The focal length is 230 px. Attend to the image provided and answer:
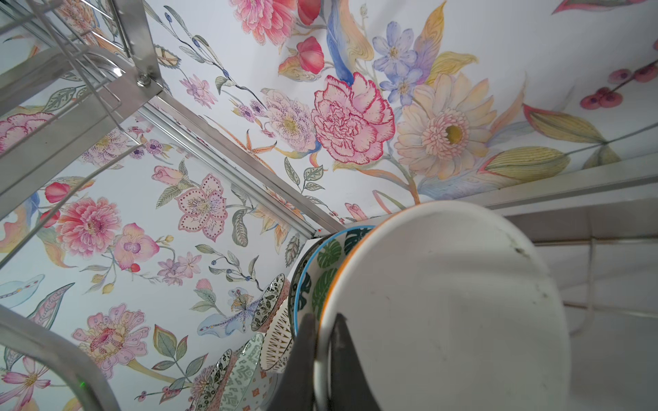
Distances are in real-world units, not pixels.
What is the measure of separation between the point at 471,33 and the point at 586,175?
15.9 cm

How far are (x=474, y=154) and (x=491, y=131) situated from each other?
3.3 cm

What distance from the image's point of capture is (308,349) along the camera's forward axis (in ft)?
0.235

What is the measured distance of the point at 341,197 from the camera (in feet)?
1.659

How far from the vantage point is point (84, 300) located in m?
0.524

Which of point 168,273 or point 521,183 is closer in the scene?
point 521,183

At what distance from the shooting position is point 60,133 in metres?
0.171

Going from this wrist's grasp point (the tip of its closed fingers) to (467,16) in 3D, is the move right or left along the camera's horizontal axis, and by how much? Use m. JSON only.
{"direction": "right", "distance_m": 0.121}

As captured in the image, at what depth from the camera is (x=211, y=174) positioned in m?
0.689

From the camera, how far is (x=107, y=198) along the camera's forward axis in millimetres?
574

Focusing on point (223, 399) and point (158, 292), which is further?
point (158, 292)

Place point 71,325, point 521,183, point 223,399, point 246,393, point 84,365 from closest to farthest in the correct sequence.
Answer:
point 84,365 → point 521,183 → point 246,393 → point 223,399 → point 71,325

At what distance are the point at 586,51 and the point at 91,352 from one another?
2.939 feet

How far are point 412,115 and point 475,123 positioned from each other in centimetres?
6.6

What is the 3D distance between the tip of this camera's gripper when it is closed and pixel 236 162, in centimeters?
20.1

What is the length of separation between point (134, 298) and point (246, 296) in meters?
0.264

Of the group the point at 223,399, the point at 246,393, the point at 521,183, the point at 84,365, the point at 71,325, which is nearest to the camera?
the point at 84,365

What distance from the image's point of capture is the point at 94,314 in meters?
0.527

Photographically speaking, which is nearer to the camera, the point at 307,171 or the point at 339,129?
the point at 339,129

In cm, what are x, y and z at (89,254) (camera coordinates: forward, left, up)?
(54.2, 54.6, -13.4)

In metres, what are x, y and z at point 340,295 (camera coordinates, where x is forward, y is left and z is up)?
(0.083, -0.007, -0.034)

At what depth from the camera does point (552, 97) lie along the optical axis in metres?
0.194

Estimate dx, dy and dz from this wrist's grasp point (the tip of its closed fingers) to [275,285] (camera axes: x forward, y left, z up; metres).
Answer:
(0.450, 0.106, -0.151)

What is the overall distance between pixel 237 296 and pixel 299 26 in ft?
2.088

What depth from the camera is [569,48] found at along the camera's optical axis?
170 millimetres

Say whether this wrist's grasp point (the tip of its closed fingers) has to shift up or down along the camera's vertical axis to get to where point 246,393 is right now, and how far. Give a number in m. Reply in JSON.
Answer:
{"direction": "down", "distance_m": 0.223}

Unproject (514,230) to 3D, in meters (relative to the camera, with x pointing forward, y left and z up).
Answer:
(0.105, -0.089, -0.015)
